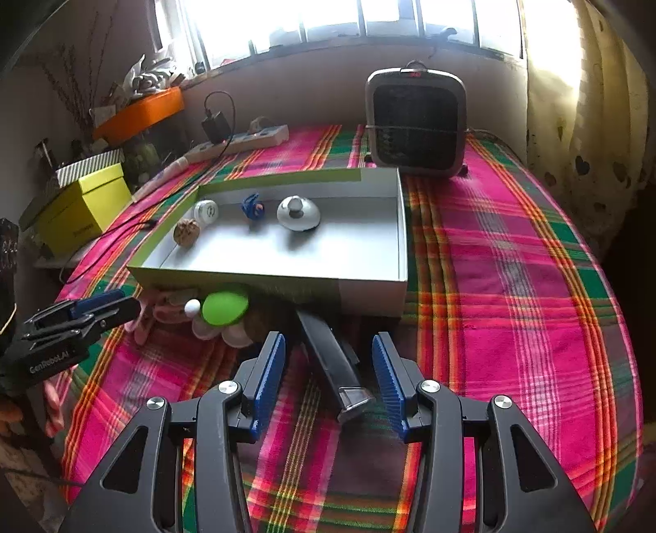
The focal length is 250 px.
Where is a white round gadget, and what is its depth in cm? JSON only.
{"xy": [299, 213], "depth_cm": 22.0}
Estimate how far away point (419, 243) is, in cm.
20.1
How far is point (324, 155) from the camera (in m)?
0.367
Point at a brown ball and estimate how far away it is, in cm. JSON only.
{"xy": [187, 230], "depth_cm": 23.1}
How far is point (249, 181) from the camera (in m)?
0.265
